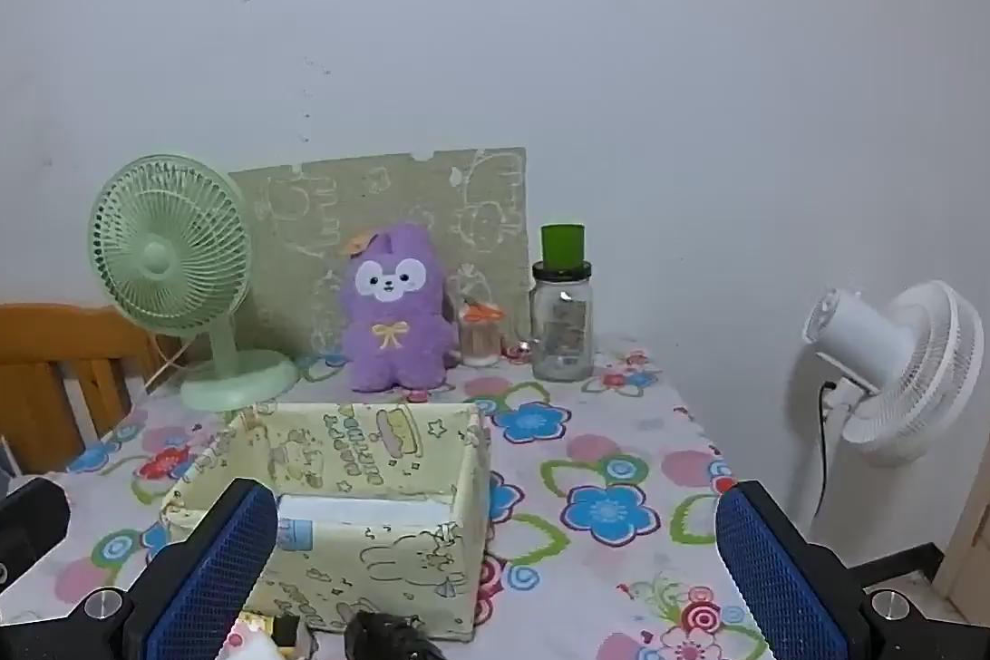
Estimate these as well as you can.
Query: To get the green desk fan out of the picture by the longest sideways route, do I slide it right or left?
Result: Right.
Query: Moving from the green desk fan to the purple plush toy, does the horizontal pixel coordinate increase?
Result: Yes.
